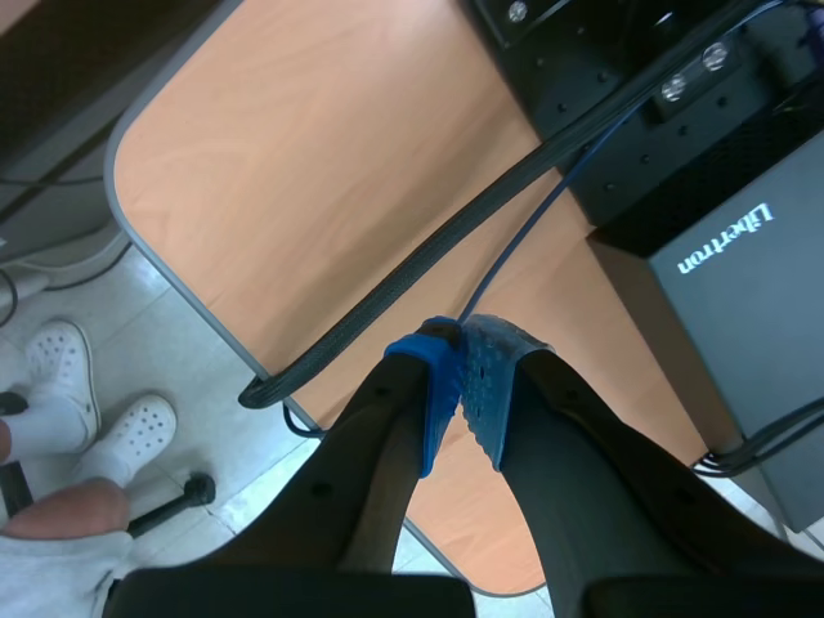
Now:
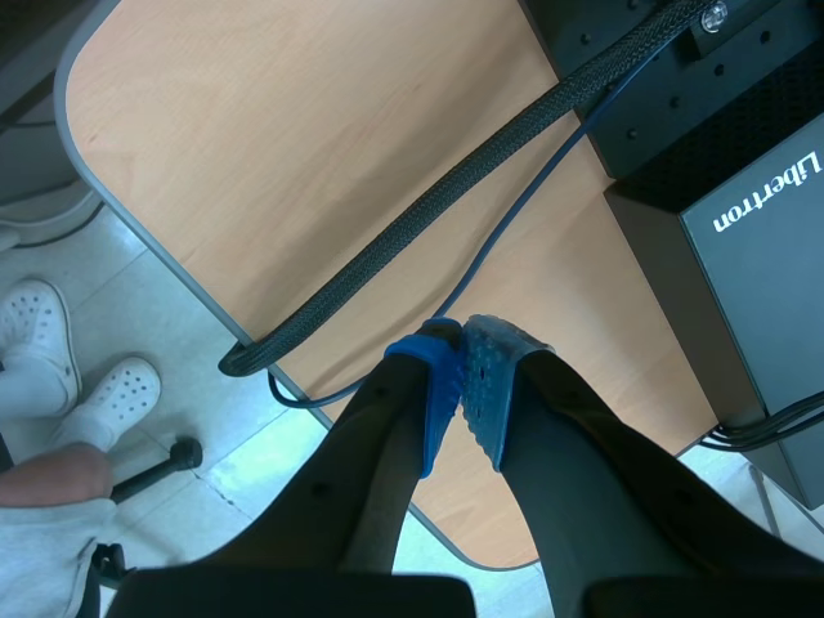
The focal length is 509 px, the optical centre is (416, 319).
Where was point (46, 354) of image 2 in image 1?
[69, 392]
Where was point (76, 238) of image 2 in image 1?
[101, 281]
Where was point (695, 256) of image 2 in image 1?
[665, 295]
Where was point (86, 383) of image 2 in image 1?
[105, 419]
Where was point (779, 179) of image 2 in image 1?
[734, 227]
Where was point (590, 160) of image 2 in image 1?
[572, 210]
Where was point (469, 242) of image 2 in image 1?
[465, 285]
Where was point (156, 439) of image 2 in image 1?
[171, 476]
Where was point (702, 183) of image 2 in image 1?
[668, 231]
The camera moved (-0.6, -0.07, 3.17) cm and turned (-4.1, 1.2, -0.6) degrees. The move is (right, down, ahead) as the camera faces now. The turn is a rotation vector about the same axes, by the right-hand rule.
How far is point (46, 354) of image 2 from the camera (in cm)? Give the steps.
Match in image 1: (69, 392)
Lens distortion: small
With the camera's turn undone = (69, 392) rotated by (4.1, -1.2, 0.6) degrees = (55, 352)
Parallax in x = 55 - 46 = 9 px, too small to triangulate
Depth by eye ≈ 90.3 cm
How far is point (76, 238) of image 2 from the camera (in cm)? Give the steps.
Match in image 1: (101, 281)
Lens distortion: small
With the camera's turn undone = (101, 281) rotated by (4.1, -1.2, 0.6) degrees = (84, 240)
Parallax in x = 84 - 76 = 8 px, too small to triangulate
Depth by eye ≈ 88.8 cm
